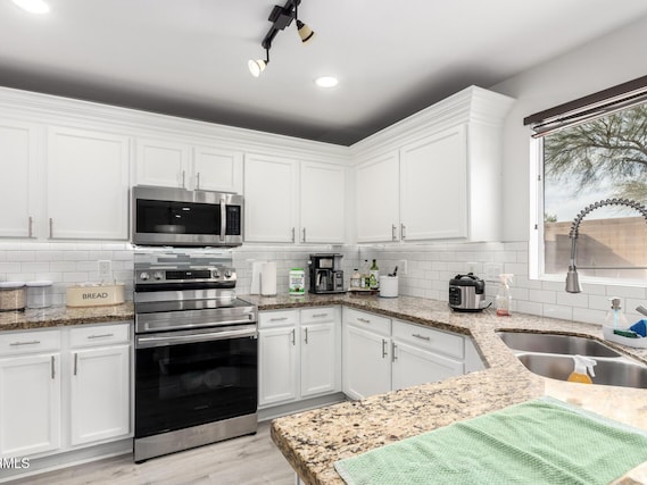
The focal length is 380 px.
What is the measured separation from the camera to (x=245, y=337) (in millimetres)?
2591

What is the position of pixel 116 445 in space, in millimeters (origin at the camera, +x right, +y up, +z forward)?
(-1316, -1293, 2359)

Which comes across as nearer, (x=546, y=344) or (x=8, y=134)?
(x=546, y=344)

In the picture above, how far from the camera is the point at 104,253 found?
9.24 feet

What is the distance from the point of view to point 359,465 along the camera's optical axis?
2.22ft

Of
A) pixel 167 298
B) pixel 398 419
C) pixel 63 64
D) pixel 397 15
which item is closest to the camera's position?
pixel 398 419

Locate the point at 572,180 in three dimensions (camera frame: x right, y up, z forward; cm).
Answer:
(150, 38, 232)

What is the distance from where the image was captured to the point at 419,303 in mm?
2846

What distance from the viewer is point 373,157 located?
3270 mm

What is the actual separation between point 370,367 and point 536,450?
2.11 metres

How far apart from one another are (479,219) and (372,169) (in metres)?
1.13

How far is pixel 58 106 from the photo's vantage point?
2.42 metres

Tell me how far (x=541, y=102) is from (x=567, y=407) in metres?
2.06

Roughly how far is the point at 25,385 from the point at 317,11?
2554 mm

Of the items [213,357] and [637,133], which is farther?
[213,357]

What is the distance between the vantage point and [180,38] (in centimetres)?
206

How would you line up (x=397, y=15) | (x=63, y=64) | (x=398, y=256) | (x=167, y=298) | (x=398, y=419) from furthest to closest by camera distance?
(x=398, y=256), (x=167, y=298), (x=63, y=64), (x=397, y=15), (x=398, y=419)

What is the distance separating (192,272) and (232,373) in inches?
33.7

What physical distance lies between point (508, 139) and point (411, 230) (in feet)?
2.91

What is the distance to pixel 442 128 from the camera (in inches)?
102

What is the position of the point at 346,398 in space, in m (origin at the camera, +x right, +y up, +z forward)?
(0.19, -1.30, 3.15)

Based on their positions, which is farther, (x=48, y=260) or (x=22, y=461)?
(x=48, y=260)

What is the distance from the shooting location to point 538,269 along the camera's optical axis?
8.05 feet
